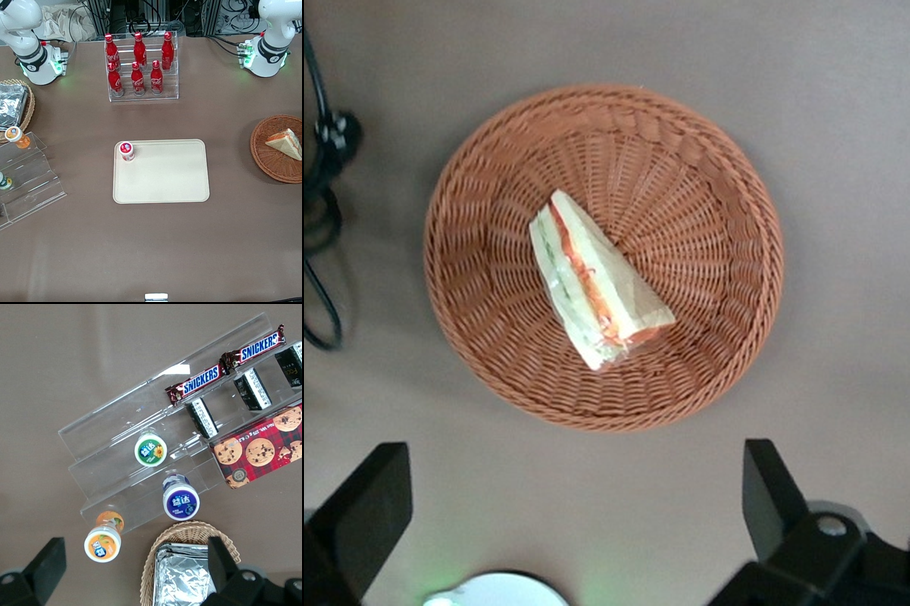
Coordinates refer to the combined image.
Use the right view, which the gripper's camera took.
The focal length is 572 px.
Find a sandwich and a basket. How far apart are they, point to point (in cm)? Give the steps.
Sandwich: pixel (599, 283), depth ≈ 41.9 cm
Basket: pixel (492, 167), depth ≈ 46.8 cm
Difference across the image ≈ 13.1 cm
Depth difference = 46.8 - 41.9 = 4.9 cm
Distance = √(difference across the image² + depth difference²) = √(13.1² + 4.9²) = 14.0 cm
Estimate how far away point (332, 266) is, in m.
0.536
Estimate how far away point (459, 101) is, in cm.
48.8
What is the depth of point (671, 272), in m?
0.499
